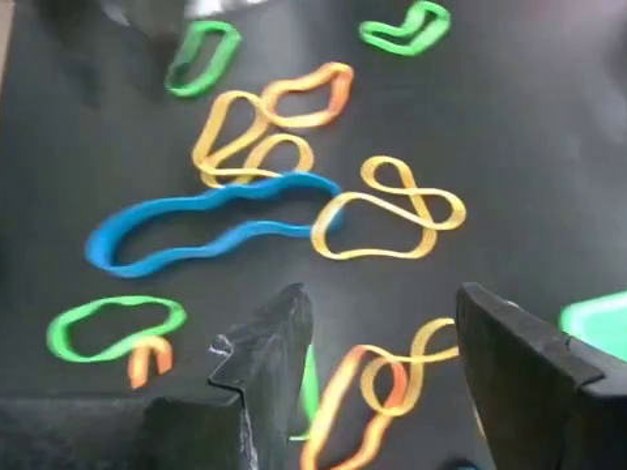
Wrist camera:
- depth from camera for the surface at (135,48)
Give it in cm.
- approx. 35.0 cm
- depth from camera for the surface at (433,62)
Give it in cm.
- approx. 31.0 cm
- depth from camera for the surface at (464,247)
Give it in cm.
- approx. 25.6 cm
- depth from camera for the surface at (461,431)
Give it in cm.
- approx. 22.0 cm
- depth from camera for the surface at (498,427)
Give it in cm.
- approx. 8.1 cm
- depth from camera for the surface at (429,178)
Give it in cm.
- approx. 27.6 cm
